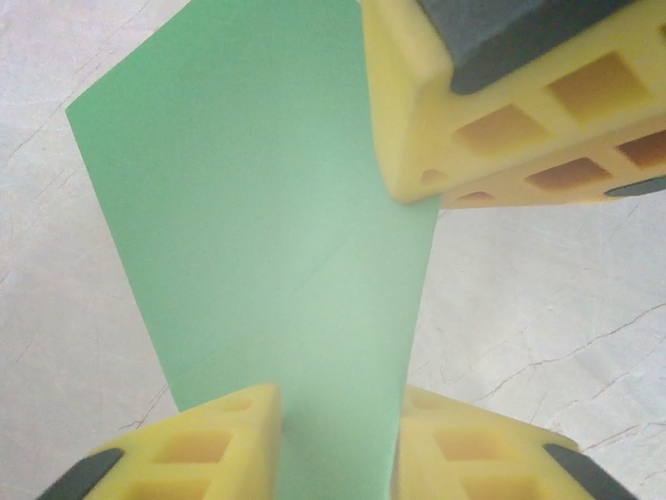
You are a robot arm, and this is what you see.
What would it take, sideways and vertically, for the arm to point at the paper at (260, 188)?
left 1.8cm and up 4.0cm
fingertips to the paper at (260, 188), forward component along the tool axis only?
approximately 3.8cm
